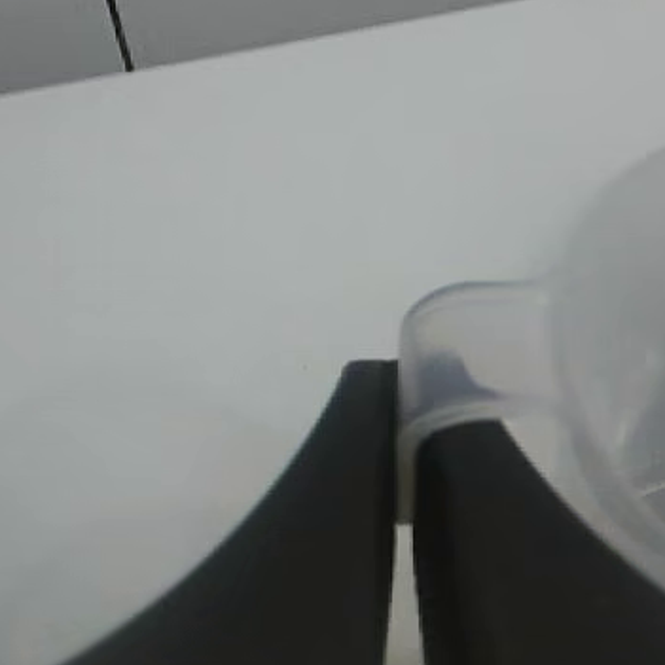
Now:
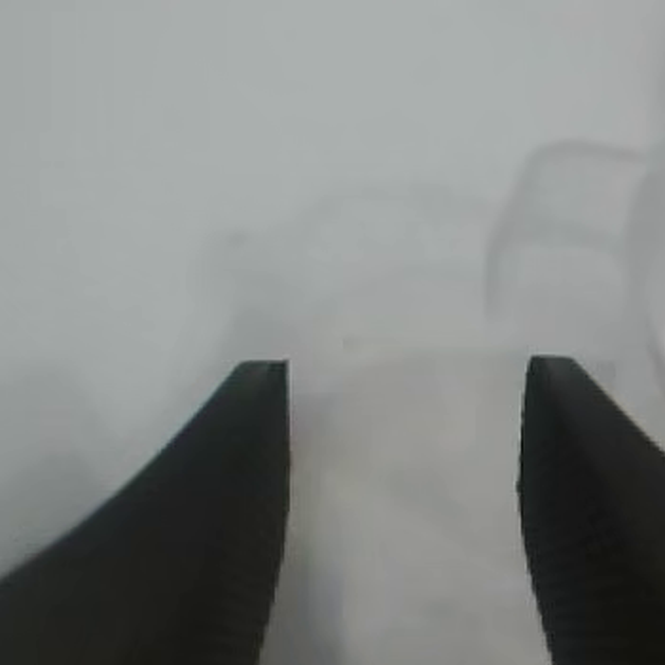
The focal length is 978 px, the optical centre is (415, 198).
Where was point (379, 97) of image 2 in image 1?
[260, 415]
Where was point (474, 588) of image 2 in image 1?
out of view
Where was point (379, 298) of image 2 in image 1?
hidden
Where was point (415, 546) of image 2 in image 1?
out of view
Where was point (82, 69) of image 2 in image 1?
out of view
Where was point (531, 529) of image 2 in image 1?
on the gripper
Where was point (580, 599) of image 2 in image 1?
on the gripper
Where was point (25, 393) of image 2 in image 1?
out of view
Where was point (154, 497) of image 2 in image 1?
on the gripper
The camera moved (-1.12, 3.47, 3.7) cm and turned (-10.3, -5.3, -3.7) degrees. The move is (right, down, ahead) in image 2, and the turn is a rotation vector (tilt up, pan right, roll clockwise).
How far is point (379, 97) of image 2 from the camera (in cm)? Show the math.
Match in image 1: (260, 415)
Lens distortion: small
With the camera's turn undone = (260, 415) rotated by (10.3, 5.3, 3.7) degrees = (347, 227)
Parallax in y = 227 − 97 = 130 px
Pixels from centre = 227 − 198 = 29 px
Depth = (focal length × move down − pixels from centre × move ahead) ÷ parallax = (978 × 3.47 − 29 × 3.7) ÷ 130 = (3393.66 − 107.3) ÷ 130 = 3286.36 ÷ 130 = 25.3 cm
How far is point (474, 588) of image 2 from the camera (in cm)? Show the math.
Match in image 1: out of view, so can't triangulate
Estimated depth ≈ 17.0 cm
